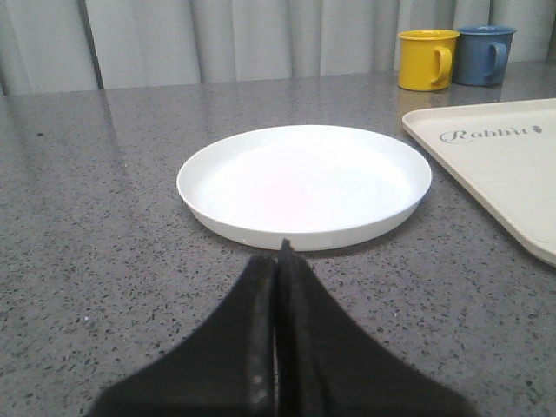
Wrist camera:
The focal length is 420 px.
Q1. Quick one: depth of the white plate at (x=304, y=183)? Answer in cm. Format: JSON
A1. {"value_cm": 33.7}

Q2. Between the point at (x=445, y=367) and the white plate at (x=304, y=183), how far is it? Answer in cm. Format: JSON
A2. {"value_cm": 18.3}

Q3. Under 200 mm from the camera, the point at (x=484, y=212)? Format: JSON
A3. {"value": false}

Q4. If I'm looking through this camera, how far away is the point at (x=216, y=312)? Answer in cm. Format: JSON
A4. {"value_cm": 8.7}

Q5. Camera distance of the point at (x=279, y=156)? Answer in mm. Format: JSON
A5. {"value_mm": 384}

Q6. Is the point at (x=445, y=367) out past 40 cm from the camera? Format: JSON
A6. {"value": false}

